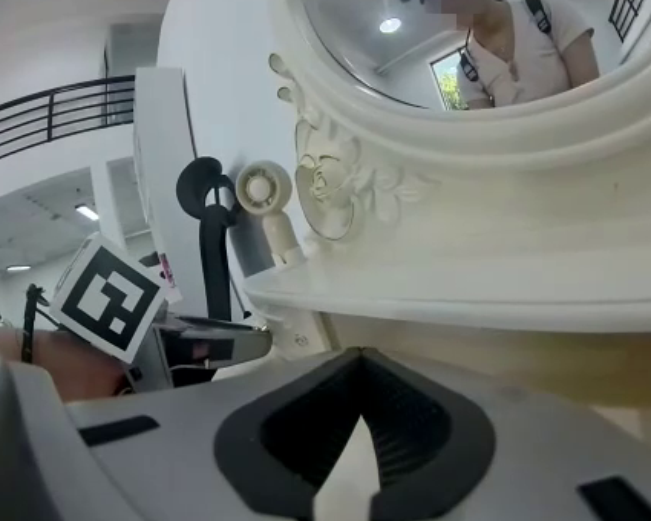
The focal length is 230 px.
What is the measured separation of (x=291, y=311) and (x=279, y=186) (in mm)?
160

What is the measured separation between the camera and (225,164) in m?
0.708

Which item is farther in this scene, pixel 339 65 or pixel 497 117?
pixel 339 65

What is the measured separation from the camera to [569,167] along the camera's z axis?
0.098 metres

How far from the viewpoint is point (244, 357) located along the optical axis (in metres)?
0.220

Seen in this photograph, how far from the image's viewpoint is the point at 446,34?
0.458 feet

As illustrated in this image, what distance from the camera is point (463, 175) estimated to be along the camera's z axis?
0.164 m

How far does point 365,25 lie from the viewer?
19.3 cm

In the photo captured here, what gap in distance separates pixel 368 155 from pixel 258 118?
13.95 inches

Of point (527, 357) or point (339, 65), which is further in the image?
point (339, 65)

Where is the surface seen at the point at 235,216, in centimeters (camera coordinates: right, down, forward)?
(-27.7, -12.8, 69.0)

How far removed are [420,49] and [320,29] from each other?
0.155 meters

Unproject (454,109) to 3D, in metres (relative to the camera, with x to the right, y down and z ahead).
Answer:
(0.115, -0.138, 0.166)

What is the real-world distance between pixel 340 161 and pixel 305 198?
0.295 ft

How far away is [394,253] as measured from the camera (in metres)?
0.256

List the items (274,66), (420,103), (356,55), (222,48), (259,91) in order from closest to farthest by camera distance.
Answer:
(420,103) → (356,55) → (274,66) → (259,91) → (222,48)

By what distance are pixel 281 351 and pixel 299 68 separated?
1.155 feet

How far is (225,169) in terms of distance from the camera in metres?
0.720

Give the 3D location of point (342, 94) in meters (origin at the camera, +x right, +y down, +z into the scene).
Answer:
(0.013, -0.179, 0.215)

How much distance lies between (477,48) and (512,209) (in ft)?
0.489

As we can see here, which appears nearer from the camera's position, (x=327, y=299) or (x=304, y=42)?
(x=327, y=299)

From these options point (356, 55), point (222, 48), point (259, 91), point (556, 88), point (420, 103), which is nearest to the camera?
point (556, 88)

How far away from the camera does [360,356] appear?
104 mm
